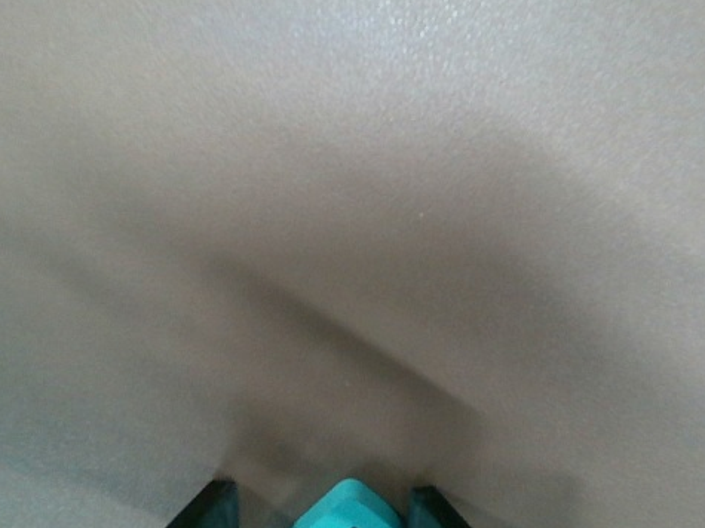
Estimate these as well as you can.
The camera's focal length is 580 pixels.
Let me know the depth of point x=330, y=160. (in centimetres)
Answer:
12.5 centimetres.
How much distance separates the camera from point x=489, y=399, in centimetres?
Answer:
13.7 centimetres.
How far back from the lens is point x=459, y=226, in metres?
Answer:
0.127 metres.
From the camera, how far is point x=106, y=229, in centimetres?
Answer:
13.2 centimetres.
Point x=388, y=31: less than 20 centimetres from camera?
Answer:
Yes.
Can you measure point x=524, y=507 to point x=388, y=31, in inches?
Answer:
4.7 inches.
